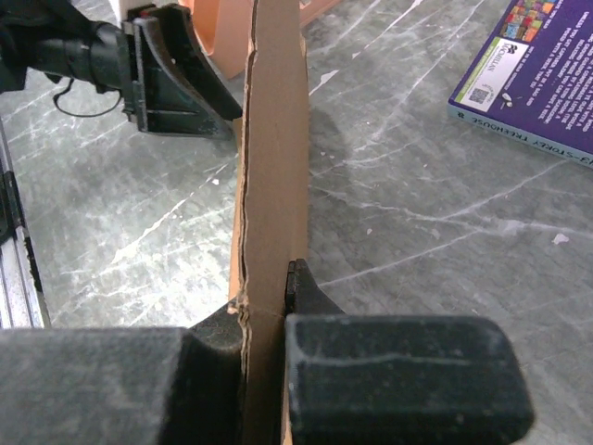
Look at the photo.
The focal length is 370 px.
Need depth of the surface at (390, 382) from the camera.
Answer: The scene depth at the surface at (390, 382) is 39 millimeters.
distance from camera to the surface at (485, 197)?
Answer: The distance between the lens and the surface at (485, 197) is 291 millimeters.
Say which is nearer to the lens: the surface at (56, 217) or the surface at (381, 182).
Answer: From the camera's viewpoint, the closer of the surface at (56, 217) and the surface at (381, 182) is the surface at (381, 182).
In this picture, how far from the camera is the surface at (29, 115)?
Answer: Along the camera's viewing axis, the surface at (29, 115) is 573 millimeters out.
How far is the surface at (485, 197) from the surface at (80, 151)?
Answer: Between the surface at (485, 197) and the surface at (80, 151), the distance is 504 millimeters.
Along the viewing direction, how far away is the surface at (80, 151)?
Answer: The camera sees the surface at (80, 151) at a depth of 496 millimeters.
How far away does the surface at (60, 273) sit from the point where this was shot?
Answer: In camera coordinates, the surface at (60, 273) has a depth of 435 millimeters.
